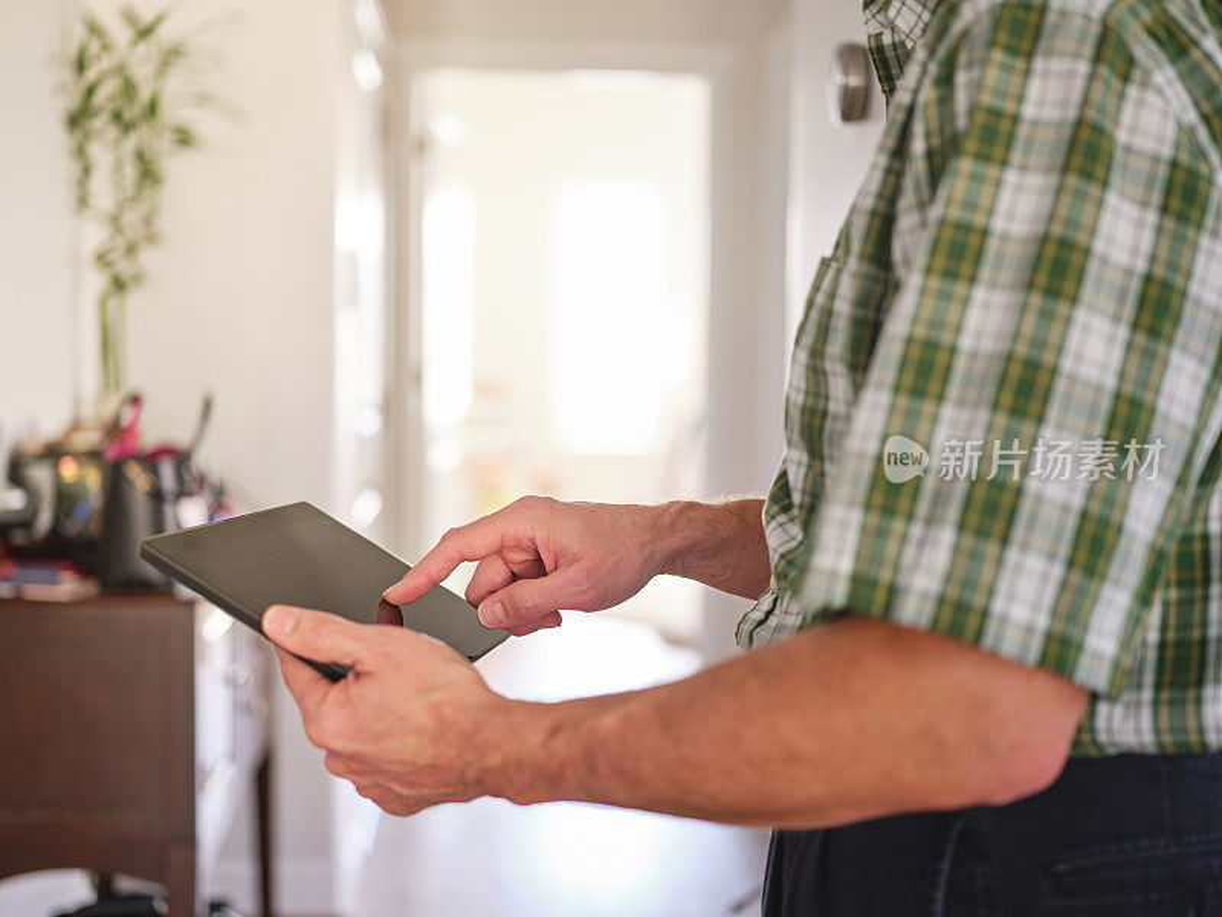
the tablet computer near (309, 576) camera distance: 0.94 m
